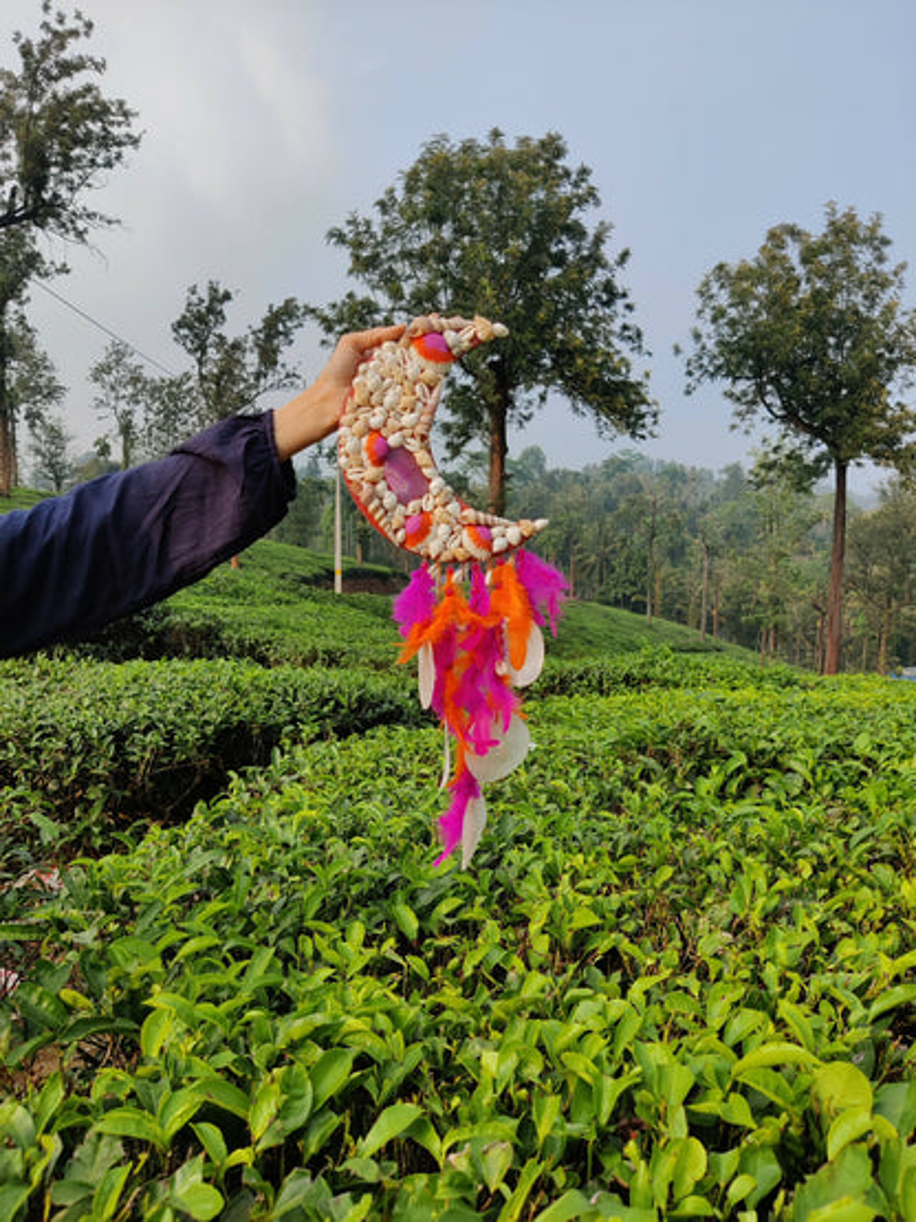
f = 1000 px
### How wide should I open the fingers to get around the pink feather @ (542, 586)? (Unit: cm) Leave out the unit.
4.4

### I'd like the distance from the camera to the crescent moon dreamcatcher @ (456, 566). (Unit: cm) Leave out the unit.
104.7

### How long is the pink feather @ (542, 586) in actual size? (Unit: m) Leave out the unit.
0.096

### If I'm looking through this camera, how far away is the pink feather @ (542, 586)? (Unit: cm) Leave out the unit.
107.7

